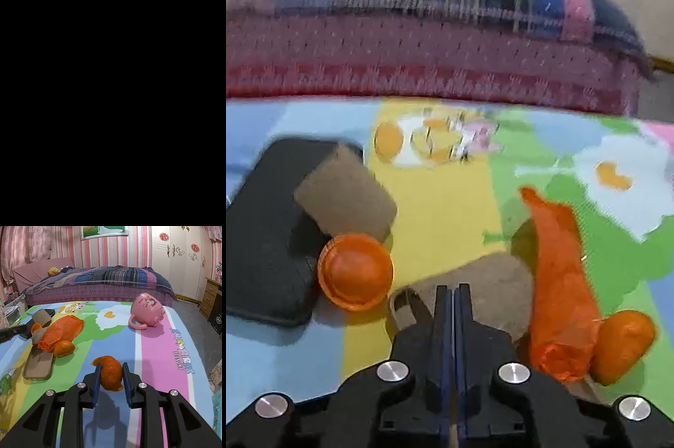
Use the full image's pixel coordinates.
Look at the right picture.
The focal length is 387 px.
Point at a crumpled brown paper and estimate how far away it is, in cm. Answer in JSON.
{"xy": [484, 299], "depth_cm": 16.8}
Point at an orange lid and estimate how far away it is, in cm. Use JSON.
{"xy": [355, 271], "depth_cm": 19.6}
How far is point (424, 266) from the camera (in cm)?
22.8
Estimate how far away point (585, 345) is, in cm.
16.2
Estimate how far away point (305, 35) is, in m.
0.90
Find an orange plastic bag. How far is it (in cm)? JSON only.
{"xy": [562, 293], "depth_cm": 17.2}
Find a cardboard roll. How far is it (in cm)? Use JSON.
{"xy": [347, 199], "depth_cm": 20.9}
